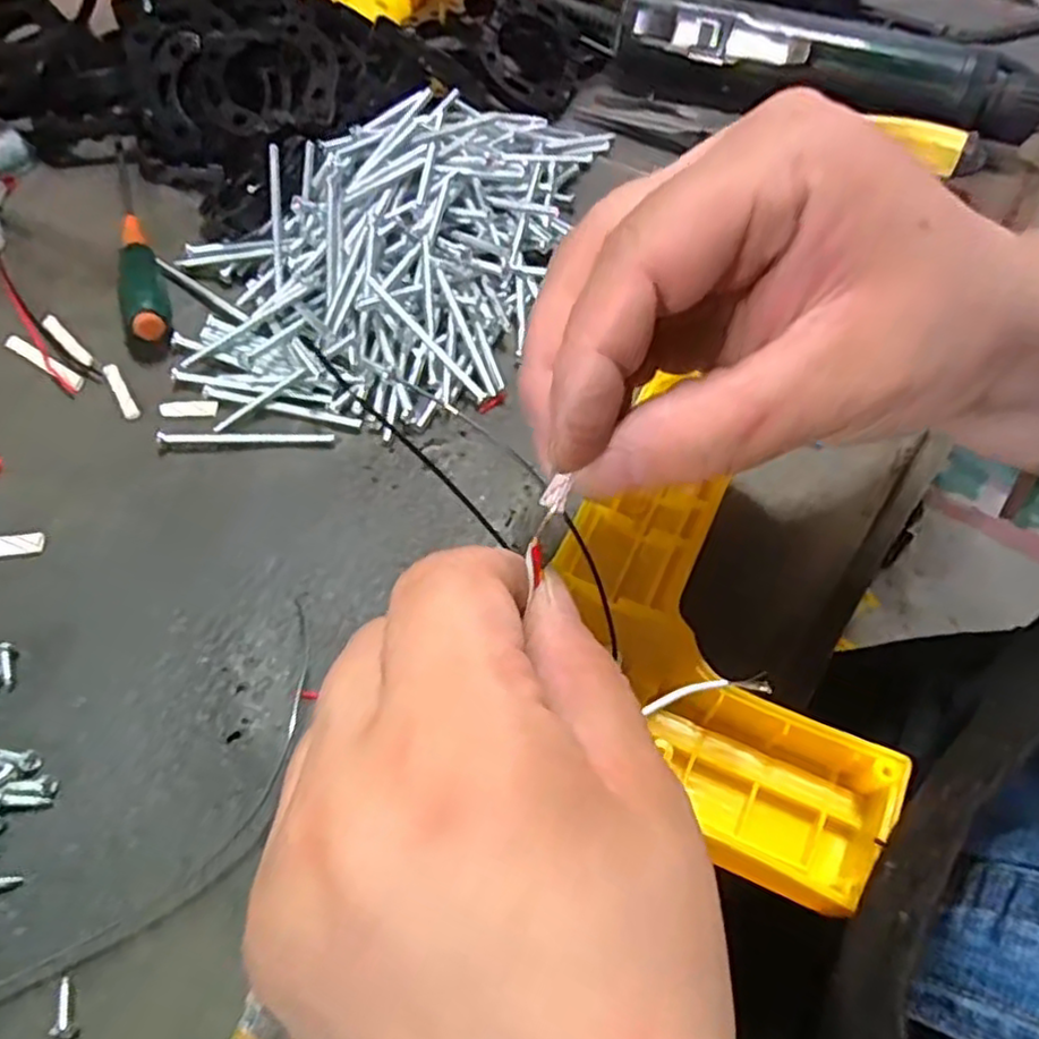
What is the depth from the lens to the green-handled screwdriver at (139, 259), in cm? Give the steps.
Edge pixels: (116, 143), (157, 348)
Actual size across the view ≈ 8.7 cm
Size in the image = √((157 − 116)² + (348 − 143)²) = 209 px
Focal length ≈ 750 px
Depth = focal length × actual size ÷ size in the image = 750 × 8.7 ÷ 209 = 31.2 cm
